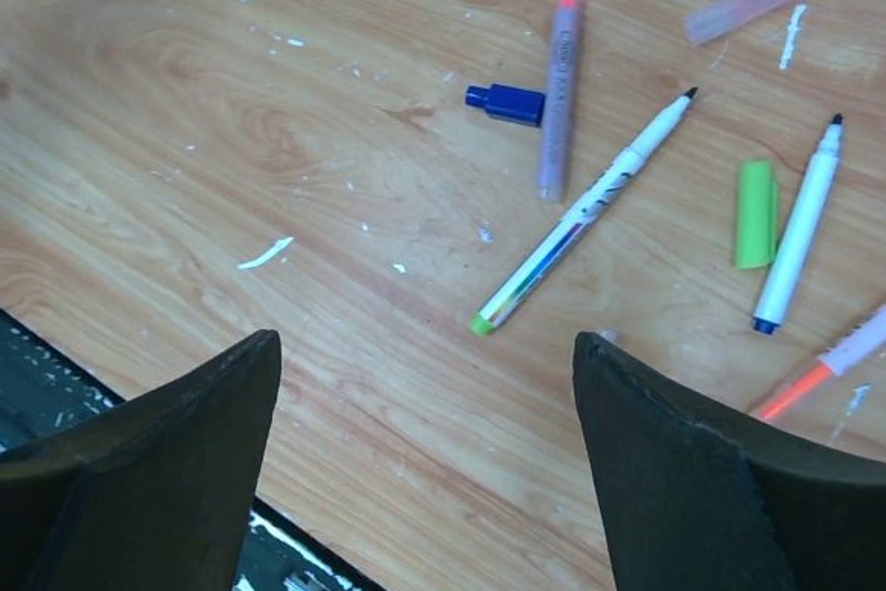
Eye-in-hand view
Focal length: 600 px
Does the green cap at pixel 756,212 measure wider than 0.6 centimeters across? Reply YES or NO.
YES
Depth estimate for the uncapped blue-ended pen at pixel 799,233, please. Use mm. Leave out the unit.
223
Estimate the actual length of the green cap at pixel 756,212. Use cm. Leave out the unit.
4.2
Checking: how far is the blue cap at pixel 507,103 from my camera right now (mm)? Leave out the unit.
253
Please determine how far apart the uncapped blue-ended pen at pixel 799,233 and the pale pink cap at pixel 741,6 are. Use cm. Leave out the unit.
9.1
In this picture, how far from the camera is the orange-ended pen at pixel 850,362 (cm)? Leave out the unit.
21.7
